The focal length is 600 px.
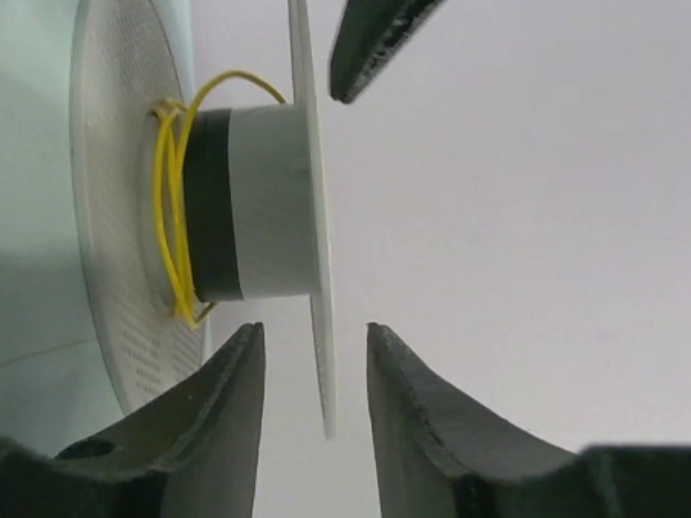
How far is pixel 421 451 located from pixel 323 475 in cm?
33.3

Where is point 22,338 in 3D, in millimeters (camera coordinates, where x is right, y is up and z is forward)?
(-67, -16, 120)

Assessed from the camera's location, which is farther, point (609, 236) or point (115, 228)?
point (609, 236)

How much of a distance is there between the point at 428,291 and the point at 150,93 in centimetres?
22.7

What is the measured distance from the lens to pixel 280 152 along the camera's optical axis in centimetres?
22.4

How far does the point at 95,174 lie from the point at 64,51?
1.34 inches

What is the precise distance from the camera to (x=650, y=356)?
41.3 centimetres

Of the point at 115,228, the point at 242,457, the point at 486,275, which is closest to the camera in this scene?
the point at 242,457

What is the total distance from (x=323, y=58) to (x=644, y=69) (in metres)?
0.230

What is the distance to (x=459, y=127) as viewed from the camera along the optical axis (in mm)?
417

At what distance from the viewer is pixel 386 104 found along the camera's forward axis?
414mm

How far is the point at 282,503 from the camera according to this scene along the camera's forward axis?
37.9cm

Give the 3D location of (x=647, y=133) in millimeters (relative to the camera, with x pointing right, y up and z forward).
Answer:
(213, 88, 430)

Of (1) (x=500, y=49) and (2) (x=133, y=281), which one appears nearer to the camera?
(2) (x=133, y=281)

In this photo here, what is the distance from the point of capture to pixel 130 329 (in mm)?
196

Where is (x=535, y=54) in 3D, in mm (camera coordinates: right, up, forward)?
(134, 145, 428)

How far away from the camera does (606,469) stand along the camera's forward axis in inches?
1.32

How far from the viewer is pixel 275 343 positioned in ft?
1.275

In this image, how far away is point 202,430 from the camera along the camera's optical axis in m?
0.080

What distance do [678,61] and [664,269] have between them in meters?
0.151

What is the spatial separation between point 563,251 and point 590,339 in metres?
0.063

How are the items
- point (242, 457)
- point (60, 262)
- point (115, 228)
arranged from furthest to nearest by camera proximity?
point (115, 228)
point (60, 262)
point (242, 457)

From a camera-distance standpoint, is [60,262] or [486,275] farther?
[486,275]
